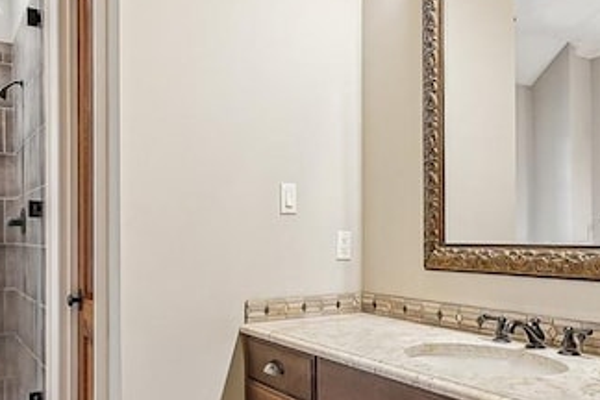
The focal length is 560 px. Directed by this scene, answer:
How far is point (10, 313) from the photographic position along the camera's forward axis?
10.5 feet

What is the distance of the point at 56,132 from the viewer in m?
2.40

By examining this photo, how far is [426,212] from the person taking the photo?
1.94 metres

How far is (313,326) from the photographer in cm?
184

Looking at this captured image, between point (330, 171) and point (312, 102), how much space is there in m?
0.26

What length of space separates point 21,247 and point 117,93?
1819 mm

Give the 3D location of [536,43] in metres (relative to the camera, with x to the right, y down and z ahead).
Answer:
(0.70, -0.46, 1.72)

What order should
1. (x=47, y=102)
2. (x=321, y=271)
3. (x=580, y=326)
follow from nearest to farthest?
(x=580, y=326) < (x=321, y=271) < (x=47, y=102)

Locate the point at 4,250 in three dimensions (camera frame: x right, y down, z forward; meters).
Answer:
(-1.77, 0.31, 3.23)

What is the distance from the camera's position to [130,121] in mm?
1680

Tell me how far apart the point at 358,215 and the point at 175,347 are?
0.87 m

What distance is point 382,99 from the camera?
2.14m

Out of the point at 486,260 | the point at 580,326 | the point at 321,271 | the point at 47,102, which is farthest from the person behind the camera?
the point at 47,102

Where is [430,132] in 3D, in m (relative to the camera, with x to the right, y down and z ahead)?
(0.44, -0.23, 1.93)

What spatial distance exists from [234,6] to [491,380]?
4.64ft

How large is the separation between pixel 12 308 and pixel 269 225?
210 cm

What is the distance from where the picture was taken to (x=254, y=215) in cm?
191

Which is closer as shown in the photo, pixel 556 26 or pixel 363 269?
pixel 556 26

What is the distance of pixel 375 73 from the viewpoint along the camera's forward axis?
2.18 meters

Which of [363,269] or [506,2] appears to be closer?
[506,2]

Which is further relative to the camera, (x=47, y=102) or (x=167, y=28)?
(x=47, y=102)

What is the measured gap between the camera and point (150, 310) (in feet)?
5.56

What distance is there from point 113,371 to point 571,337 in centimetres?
130
